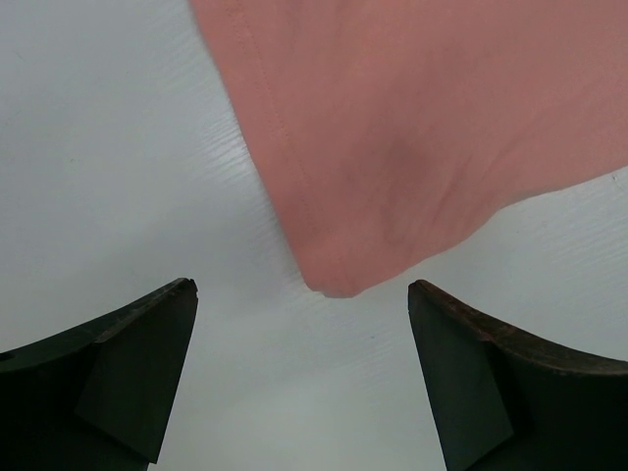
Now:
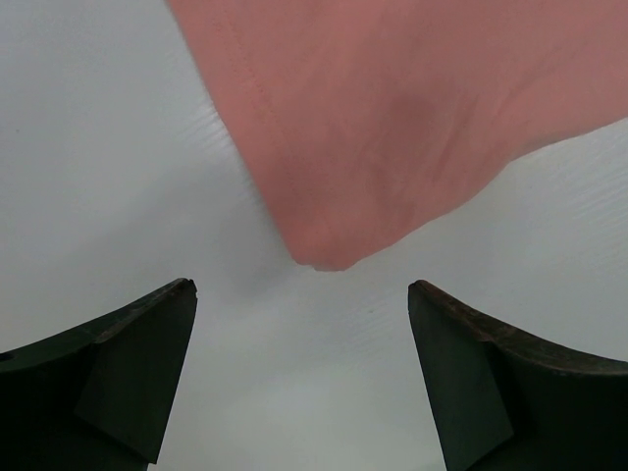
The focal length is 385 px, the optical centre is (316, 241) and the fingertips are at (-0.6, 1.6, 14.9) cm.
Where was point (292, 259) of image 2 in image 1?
[304, 283]
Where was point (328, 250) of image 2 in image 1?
[337, 277]
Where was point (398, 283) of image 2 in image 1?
[399, 312]
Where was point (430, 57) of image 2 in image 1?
[432, 120]
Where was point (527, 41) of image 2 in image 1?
[514, 111]
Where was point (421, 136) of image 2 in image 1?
[423, 185]
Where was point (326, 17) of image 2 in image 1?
[347, 82]
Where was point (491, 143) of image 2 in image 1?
[482, 193]
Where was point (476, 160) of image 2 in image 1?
[470, 207]
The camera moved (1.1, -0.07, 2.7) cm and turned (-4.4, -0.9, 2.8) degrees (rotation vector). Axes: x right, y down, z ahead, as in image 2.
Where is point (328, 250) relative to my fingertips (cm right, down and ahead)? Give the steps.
In image 1: (337, 277)
Lens distortion: small
With the camera's turn undone = (337, 277) rotated by (4.4, 0.9, -2.8) degrees = (344, 246)
Parallax in x = 344 − 328 = 16 px
Pixels from centre = 344 − 316 = 28 px
Depth = (focal length × move right − pixels from centre × move ahead) / parallax = (385 × 1.1 − 28 × 2.7) / 16 = (423.5 − 75.6) / 16 = 347.9 / 16 = 21.7 cm
Right of the camera = (x − centre x) × depth / focal length = (328 − 316) × 21.7 / 385 = 0.7 cm
Down from the camera = (y − centre y) × depth / focal length = (250 − 241) × 21.7 / 385 = 0.5 cm
Offset = (right, down, depth) − fingertips = (0.7, 0.5, 21.7) − (-0.6, 1.6, 14.9) = (1.3, -1.1, 6.8) cm
If I closed now, would that point be between the fingertips? no
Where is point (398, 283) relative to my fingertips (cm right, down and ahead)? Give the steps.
In image 1: (399, 312)
Lens distortion: small
With the camera's turn undone = (399, 312) rotated by (4.4, 0.9, -2.8) degrees = (407, 278)
Parallax in x = 407 − 398 = 9 px, too small to triangulate
Depth by eye ≈ 22.2 cm
Right of the camera = (x − centre x) × depth / focal length = (398 − 316) × 22.2 / 385 = 4.7 cm
Down from the camera = (y − centre y) × depth / focal length = (283 − 241) × 22.2 / 385 = 2.4 cm
Offset = (right, down, depth) − fingertips = (4.7, 2.4, 22.2) − (-0.6, 1.6, 14.9) = (5.3, 0.8, 7.3) cm
If I closed now, would that point be between the fingertips? no
